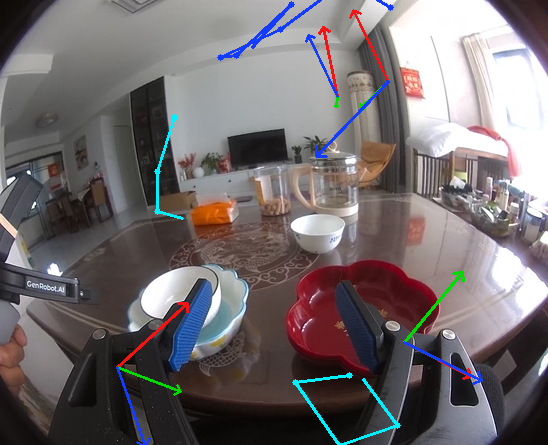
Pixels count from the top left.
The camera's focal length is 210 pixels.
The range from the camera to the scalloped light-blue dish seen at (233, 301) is 270 mm.
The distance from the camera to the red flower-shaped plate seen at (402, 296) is 228 mm.
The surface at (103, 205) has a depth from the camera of 3416 mm.
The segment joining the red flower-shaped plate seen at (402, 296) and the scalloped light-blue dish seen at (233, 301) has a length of 227 mm.
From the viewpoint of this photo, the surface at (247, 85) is 2681 mm away.
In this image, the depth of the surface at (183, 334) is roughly 74 mm.
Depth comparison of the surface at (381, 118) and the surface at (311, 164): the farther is the surface at (381, 118).
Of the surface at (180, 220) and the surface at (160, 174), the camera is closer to the surface at (180, 220).
